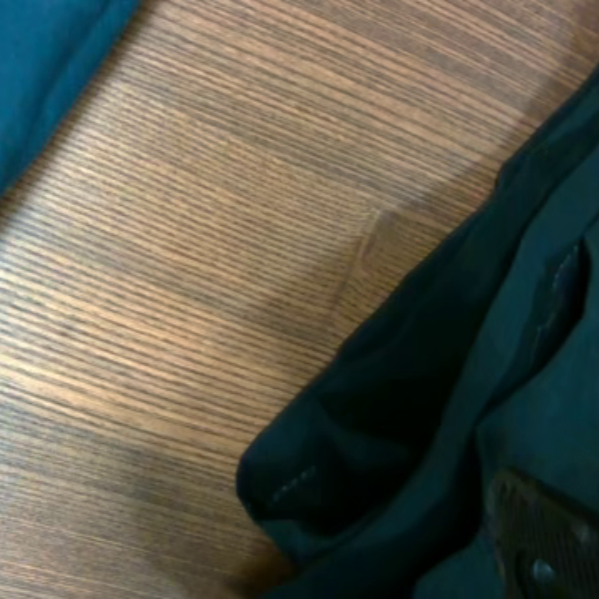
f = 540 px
How much more forward travel do the fingers need to be level with the dark cloth at (551, 358)? A rough figure will do. Answer: Roughly 86 mm ahead of the tips.
Tell me the sideways distance I'd have to cover to line up with the dark cloth at (551, 358). A rough figure will do. Answer: Close to 111 mm to the right.
